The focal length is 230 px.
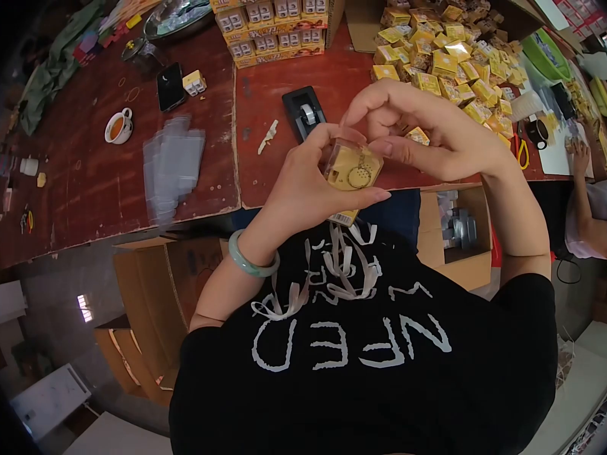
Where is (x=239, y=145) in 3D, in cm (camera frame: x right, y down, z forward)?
(-13.1, -16.5, 44.1)

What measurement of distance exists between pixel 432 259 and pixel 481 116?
1.784 feet

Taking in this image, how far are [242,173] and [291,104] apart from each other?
16.4 cm

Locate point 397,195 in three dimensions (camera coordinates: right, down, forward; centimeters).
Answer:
(21.2, -7.4, 49.6)

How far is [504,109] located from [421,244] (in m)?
0.520

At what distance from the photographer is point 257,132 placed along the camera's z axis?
436mm

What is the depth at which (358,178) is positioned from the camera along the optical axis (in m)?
0.230

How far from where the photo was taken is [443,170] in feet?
0.480

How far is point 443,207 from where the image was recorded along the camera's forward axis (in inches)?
36.27

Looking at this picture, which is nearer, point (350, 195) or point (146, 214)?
point (350, 195)

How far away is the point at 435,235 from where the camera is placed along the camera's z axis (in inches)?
28.71

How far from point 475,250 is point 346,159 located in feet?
3.444

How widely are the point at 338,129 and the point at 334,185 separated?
0.191 ft

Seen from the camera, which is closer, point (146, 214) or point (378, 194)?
point (378, 194)

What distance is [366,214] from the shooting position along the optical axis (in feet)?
1.674

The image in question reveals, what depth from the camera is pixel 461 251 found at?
0.949 metres

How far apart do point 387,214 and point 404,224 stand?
5.2 centimetres

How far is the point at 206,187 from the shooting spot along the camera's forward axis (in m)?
0.438

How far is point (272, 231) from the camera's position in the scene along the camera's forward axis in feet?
0.781

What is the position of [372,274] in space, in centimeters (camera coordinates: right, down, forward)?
(8.4, 5.7, 27.3)
